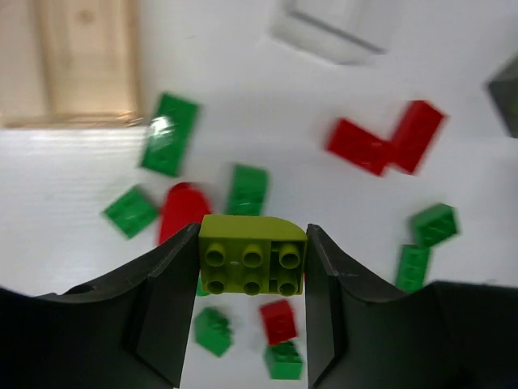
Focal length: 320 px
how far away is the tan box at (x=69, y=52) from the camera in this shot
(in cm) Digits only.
23.4
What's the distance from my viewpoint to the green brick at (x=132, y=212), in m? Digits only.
0.252
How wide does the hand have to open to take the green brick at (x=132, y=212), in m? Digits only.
0.032
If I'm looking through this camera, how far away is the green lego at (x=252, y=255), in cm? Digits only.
13.4
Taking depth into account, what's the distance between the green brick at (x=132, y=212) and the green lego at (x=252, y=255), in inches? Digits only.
6.1
